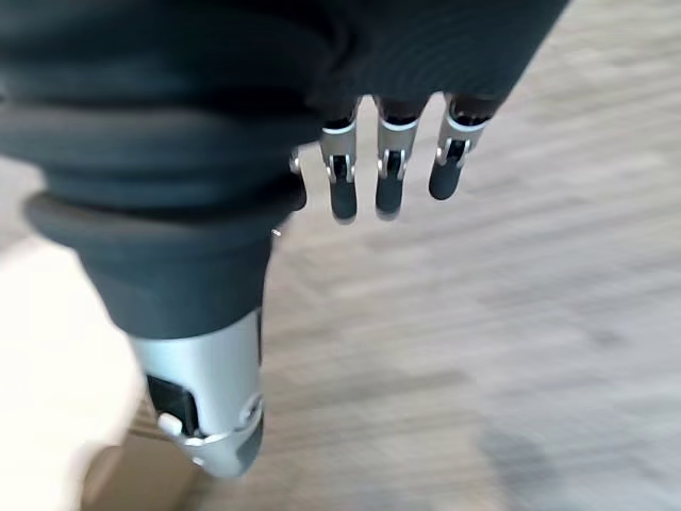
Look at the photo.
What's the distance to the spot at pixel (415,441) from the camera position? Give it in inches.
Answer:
approx. 25.2 inches
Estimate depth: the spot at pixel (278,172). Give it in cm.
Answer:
approx. 8.9 centimetres
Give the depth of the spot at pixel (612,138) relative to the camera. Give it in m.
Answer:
approx. 0.864 metres
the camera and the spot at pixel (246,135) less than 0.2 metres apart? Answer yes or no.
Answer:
yes
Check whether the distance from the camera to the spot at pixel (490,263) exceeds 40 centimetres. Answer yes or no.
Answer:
yes
